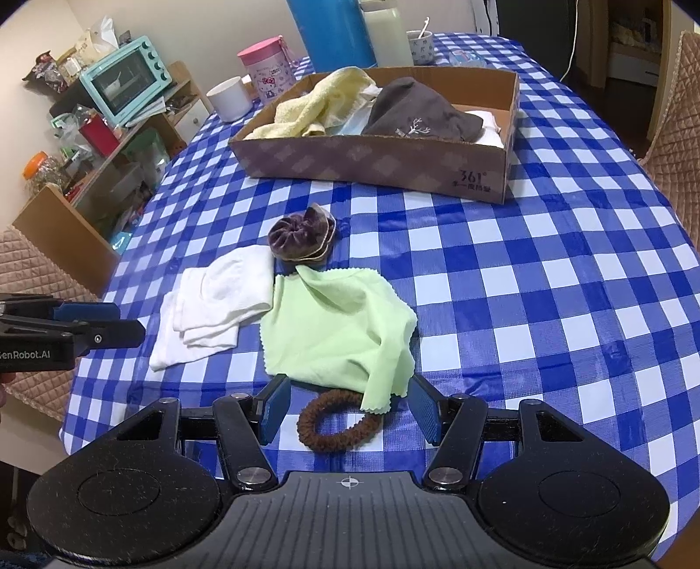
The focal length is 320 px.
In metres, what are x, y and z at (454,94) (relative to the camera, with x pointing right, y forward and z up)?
(0.150, 0.381, 0.297)

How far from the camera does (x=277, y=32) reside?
0.947 m

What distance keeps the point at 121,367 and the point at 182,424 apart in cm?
31.6

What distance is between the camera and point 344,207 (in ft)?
1.084

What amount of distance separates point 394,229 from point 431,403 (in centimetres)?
22.2

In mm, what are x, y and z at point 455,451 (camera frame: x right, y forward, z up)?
(24, 65, -33)

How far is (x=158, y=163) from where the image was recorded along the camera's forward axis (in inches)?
42.00

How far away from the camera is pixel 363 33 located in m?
0.449

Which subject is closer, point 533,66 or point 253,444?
point 253,444

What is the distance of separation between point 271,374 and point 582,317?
0.247 meters

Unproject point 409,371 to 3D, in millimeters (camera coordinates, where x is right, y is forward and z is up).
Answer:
(39, 205, -44)

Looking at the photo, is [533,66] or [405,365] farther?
[533,66]

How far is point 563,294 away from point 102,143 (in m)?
1.197

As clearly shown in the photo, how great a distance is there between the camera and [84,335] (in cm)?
14.3

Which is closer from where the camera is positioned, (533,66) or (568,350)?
(568,350)

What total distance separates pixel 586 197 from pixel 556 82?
13.09 inches

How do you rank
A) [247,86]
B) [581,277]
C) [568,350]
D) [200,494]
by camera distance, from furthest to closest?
1. [247,86]
2. [581,277]
3. [568,350]
4. [200,494]

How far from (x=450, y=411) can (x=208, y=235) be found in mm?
375

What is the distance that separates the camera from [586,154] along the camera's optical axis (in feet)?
0.943

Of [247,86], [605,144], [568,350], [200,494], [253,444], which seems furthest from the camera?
[247,86]

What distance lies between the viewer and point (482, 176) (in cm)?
26.1

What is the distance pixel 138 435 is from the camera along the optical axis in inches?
2.72

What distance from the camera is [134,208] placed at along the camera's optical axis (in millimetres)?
1023
